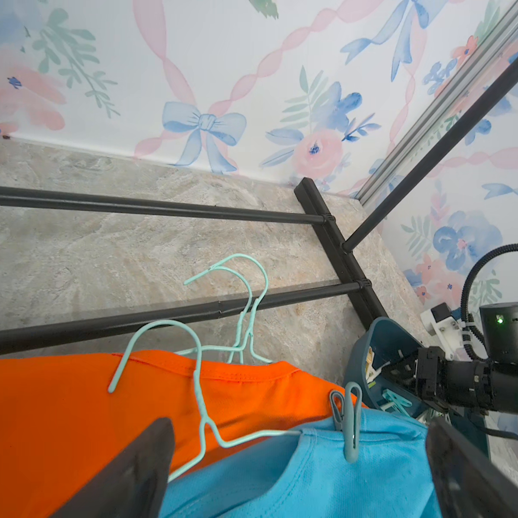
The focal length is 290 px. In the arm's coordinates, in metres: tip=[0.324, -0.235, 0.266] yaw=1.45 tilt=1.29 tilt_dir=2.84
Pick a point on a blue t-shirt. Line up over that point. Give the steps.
Blue t-shirt: pixel (291, 475)
Where the gripper would land: (188, 492)
Offset right in the picture ~ 0.061 m
Offset up in the picture ~ 0.009 m
Picture right, in the arm's axes = (cos(yaw), sin(yaw)) = (cos(1.45), sin(1.45)) = (0.121, 0.993)
Picture up, in the arm's axes = (-sin(yaw), cos(yaw)) = (-0.993, 0.121)
Move = offset right * picture right + offset up * picture up = 0.061 * (0.121, 0.993) + 0.009 * (-0.993, 0.121) = (-0.002, 0.062) m
Target = tip + move = (0.324, -0.235) + (-0.002, 0.062) = (0.322, -0.173) m
Length of the move = sqrt((-0.002)**2 + 0.062**2) = 0.062 m
Already lined up (within 0.02 m)? 0.062 >= 0.02, so no
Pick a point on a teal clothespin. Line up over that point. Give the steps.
Teal clothespin: pixel (348, 416)
Where the gripper would land: (188, 492)
Offset right in the picture ~ 0.122 m
Offset up in the picture ~ 0.057 m
Picture right, in the arm's axes = (cos(yaw), sin(yaw)) = (cos(1.45), sin(1.45)) = (0.121, 0.993)
Picture up, in the arm's axes = (-sin(yaw), cos(yaw)) = (-0.993, 0.121)
Move = offset right * picture right + offset up * picture up = 0.122 * (0.121, 0.993) + 0.057 * (-0.993, 0.121) = (-0.042, 0.128) m
Target = tip + move = (0.324, -0.235) + (-0.042, 0.128) = (0.282, -0.107) m
Length of the move = sqrt((-0.042)**2 + 0.128**2) = 0.135 m
Already lined up (within 0.02 m)? 0.135 >= 0.02, so no
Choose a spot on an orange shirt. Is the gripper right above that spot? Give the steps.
Orange shirt: pixel (9, 430)
Where the gripper would land: (188, 492)
Offset right in the picture ~ -0.101 m
Offset up in the picture ~ 0.017 m
Picture right, in the arm's axes = (cos(yaw), sin(yaw)) = (cos(1.45), sin(1.45)) = (0.121, 0.993)
Picture up, in the arm's axes = (-sin(yaw), cos(yaw)) = (-0.993, 0.121)
Move = offset right * picture right + offset up * picture up = -0.101 * (0.121, 0.993) + 0.017 * (-0.993, 0.121) = (-0.029, -0.098) m
Target = tip + move = (0.324, -0.235) + (-0.029, -0.098) = (0.295, -0.333) m
Length of the move = sqrt((-0.029)**2 + (-0.098)**2) = 0.102 m
Lined up (within 0.02 m)? 0.102 >= 0.02, so no
